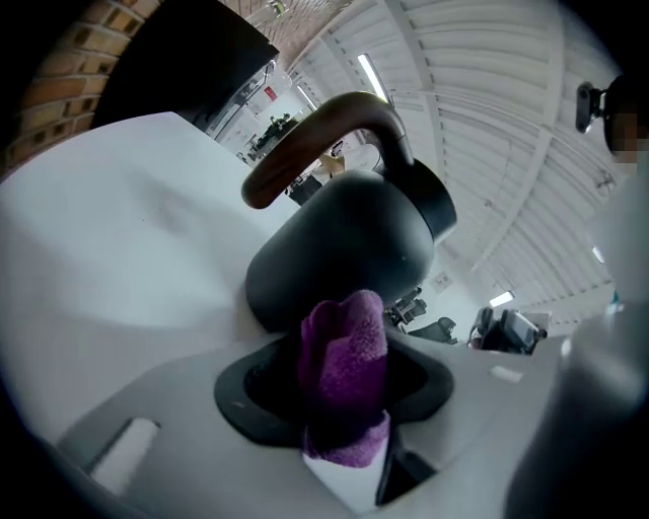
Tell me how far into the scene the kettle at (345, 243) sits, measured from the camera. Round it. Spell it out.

Ten centimetres.

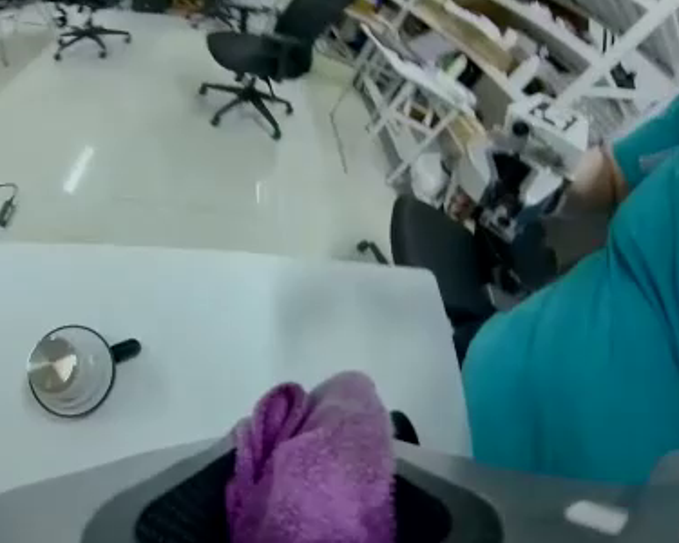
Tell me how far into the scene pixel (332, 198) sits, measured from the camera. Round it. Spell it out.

One hundred sixty centimetres.

